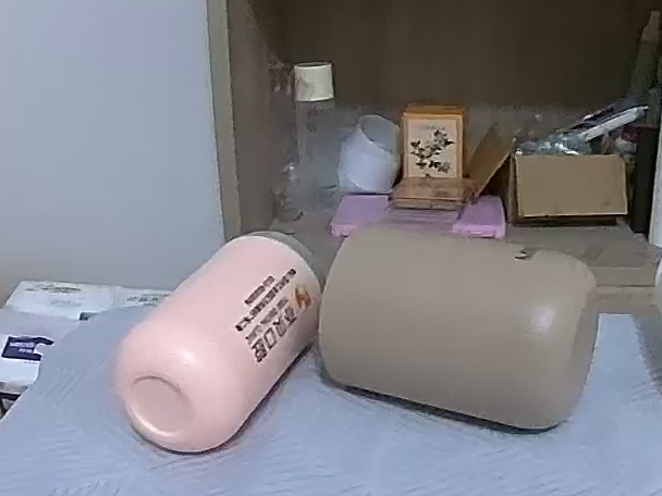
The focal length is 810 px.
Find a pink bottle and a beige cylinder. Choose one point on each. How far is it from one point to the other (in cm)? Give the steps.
Pink bottle: pixel (195, 369), depth ≈ 30.4 cm
Beige cylinder: pixel (486, 330), depth ≈ 31.9 cm
Offset in the image plane ≈ 11.3 cm
Depth offset = 31.9 - 30.4 = 1.5 cm
Total distance = √(offset in the image plane² + depth offset²) = √(11.3² + 1.5²) = 11.4 cm
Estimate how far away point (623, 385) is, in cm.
37.9
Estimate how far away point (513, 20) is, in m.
0.898
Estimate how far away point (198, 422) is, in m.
0.311
